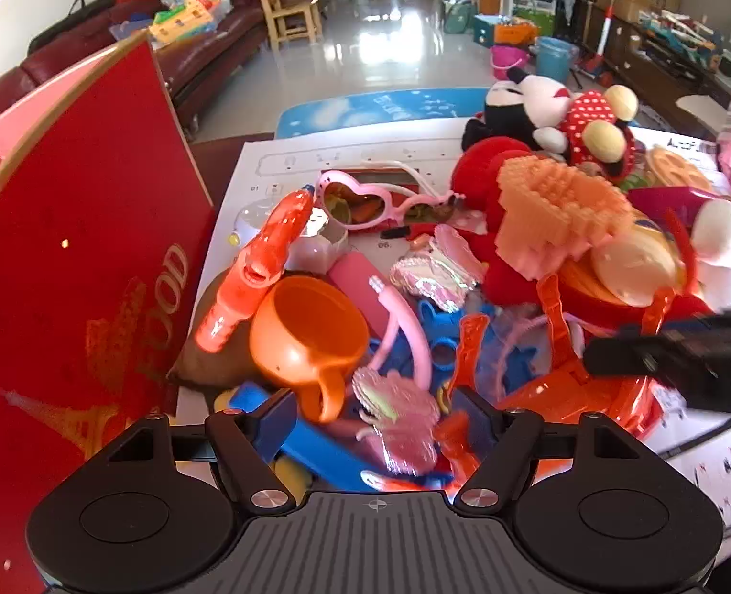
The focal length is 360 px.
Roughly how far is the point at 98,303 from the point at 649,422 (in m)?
0.36

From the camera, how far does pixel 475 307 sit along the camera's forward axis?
213 mm

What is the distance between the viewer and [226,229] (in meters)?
0.32

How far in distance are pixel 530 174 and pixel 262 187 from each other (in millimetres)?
275

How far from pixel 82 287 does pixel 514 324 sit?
0.834 ft

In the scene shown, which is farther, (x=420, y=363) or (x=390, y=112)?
(x=390, y=112)

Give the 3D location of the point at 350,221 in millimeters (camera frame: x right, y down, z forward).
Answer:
(-12, -60, 279)

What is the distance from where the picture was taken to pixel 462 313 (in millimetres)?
214

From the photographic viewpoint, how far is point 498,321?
207 mm

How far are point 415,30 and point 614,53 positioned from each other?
1428mm

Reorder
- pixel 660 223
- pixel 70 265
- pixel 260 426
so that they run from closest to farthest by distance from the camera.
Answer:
pixel 260 426 → pixel 70 265 → pixel 660 223

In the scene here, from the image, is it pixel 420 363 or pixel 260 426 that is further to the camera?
pixel 420 363

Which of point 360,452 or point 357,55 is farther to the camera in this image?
point 357,55

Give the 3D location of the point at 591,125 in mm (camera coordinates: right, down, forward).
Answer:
(193, -151, 237)

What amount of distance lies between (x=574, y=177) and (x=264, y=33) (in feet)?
8.48

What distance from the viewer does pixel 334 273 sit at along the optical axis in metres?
0.27

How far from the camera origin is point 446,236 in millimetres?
225

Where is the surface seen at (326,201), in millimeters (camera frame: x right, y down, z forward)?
(-30, -73, 266)

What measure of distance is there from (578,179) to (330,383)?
0.673ft

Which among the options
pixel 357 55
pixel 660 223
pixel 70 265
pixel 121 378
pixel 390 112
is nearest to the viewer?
pixel 70 265

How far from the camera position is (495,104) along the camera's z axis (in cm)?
31.6

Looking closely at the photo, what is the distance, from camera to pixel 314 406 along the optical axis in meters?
0.18

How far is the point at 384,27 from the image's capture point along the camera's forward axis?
218.1cm
